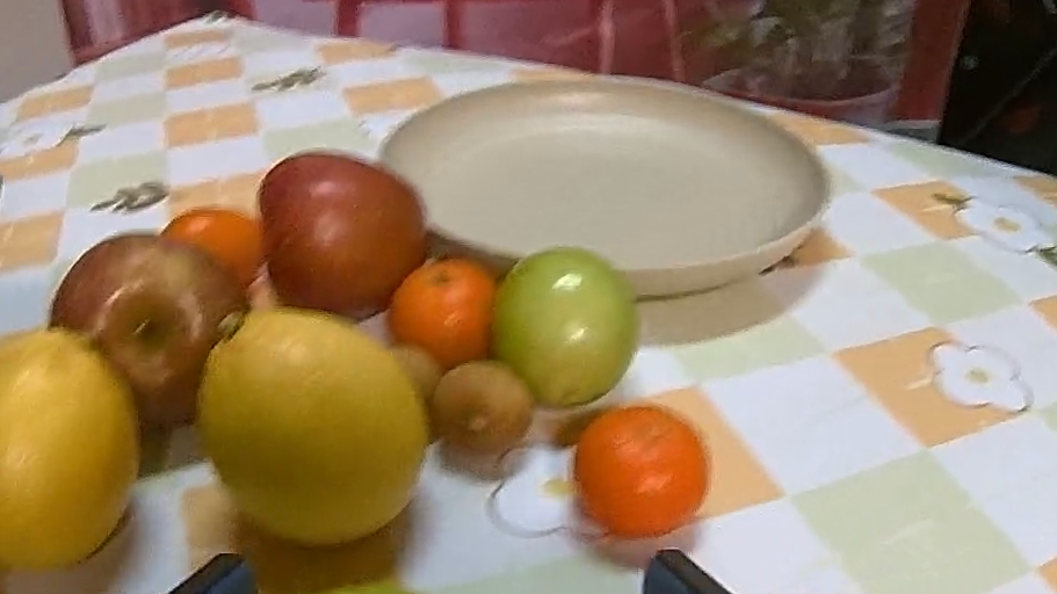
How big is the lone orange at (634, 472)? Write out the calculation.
Physical size ~ 3.7 cm
Opposite edges: (571, 472), (710, 472)
Apparent size = 710 - 571 = 139 px
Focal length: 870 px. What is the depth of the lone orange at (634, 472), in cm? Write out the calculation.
Distance = focal length * physical size / apparent size = 870 * 3.7 / 139 = 23.2 cm
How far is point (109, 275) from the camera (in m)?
0.25
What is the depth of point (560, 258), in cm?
26.4
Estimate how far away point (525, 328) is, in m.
0.26
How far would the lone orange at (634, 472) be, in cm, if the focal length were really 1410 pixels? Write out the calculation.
Distance = focal length * physical size / apparent size = 1410 * 3.7 / 139 = 37.5 cm
